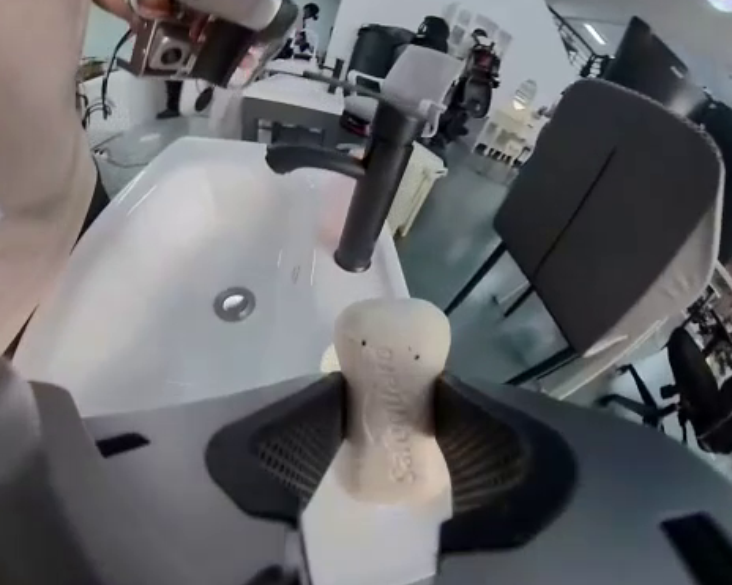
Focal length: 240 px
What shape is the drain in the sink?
The drain is round.
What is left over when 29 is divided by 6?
The remainder is 5, because 6 times 4 is 24.
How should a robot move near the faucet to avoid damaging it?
It should move slowly and keep clear of the spout so it doesn't knock against it.
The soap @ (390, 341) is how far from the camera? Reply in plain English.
From the lens, the soap @ (390, 341) is about 9.9 cm away.
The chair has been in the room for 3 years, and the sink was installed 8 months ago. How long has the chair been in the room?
3 years
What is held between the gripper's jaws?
A bar of soap
